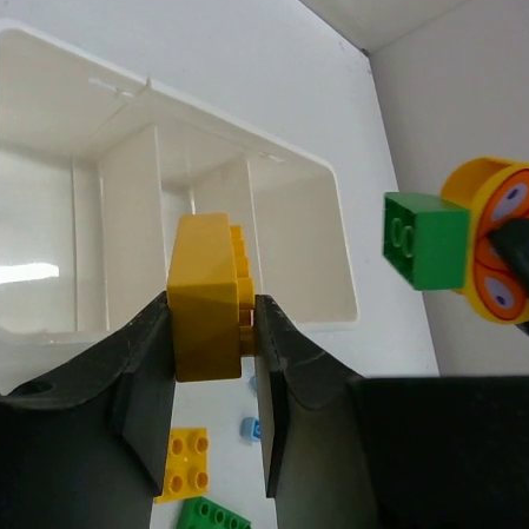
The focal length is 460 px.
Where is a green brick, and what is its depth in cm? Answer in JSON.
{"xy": [425, 229], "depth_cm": 17.4}
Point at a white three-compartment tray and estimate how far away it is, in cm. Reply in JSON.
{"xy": [80, 158], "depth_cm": 31.2}
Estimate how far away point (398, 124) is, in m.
0.833
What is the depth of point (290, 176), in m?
0.394
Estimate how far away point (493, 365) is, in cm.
71.1
